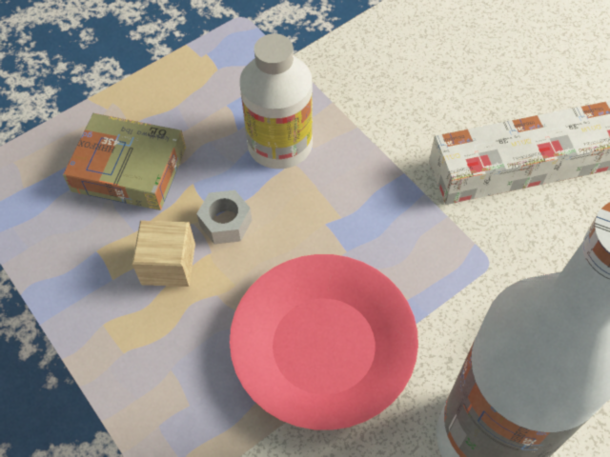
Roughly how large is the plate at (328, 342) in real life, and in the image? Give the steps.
Physical size ≈ 14.0 cm
Edge pixels: (230, 342), (417, 342)
Size in pixels = 417 − 230 = 187 px
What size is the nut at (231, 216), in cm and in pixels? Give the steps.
Physical size ≈ 4.4 cm
Edge pixels: (198, 220), (251, 214)
Size in pixels = √((251 − 198)² + (220 − 214)²) = 53 px
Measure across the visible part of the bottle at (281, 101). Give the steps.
Physical size ≈ 5.6 cm
Edge pixels: (242, 103), (312, 100)
Size in pixels = √((312 − 242)² + (103 − 100)²) = 70 px
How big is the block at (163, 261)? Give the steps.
Physical size ≈ 5.1 cm
Edge pixels: (162, 284), (165, 221)
Size in pixels = √((165 − 162)² + (284 − 221)²) = 63 px
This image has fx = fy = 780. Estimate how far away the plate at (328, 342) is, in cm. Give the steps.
Depth = focal length × physical size / size in pixels = 780 × 14.0 / 187 = 58.4 cm
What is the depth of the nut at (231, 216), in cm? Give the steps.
Depth = focal length × physical size / size in pixels = 780 × 4.4 / 53 = 64.8 cm
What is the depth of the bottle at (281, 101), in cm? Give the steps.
Depth = focal length × physical size / size in pixels = 780 × 5.6 / 70 = 62.4 cm
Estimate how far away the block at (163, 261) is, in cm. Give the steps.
Depth = focal length × physical size / size in pixels = 780 × 5.1 / 63 = 63.1 cm
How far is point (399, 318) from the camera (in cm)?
59.7
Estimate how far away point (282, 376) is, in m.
0.588
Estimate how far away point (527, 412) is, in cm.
40.2
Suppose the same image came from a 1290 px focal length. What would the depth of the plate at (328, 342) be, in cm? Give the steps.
Depth = focal length × physical size / size in pixels = 1290 × 14.0 / 187 = 96.6 cm
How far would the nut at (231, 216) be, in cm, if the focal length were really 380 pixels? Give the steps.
Depth = focal length × physical size / size in pixels = 380 × 4.4 / 53 = 31.5 cm
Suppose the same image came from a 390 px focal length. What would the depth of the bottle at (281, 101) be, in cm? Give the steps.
Depth = focal length × physical size / size in pixels = 390 × 5.6 / 70 = 31.2 cm
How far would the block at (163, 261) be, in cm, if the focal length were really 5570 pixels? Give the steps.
Depth = focal length × physical size / size in pixels = 5570 × 5.1 / 63 = 450.9 cm
